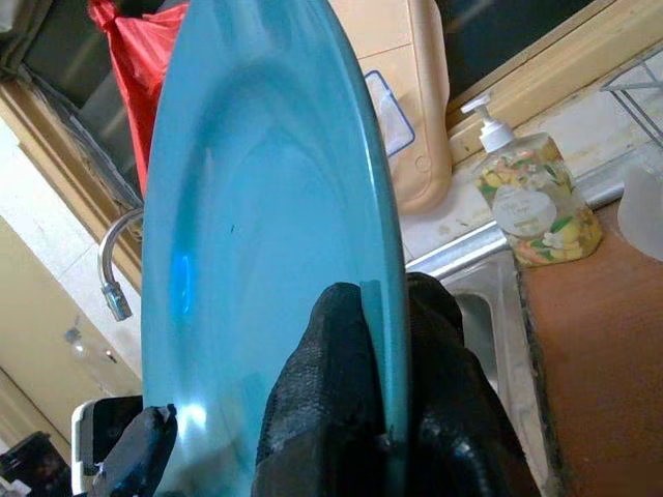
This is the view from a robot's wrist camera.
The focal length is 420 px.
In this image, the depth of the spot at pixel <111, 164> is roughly 31 in.
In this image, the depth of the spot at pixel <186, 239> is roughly 9 in.
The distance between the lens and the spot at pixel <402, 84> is 20 in.
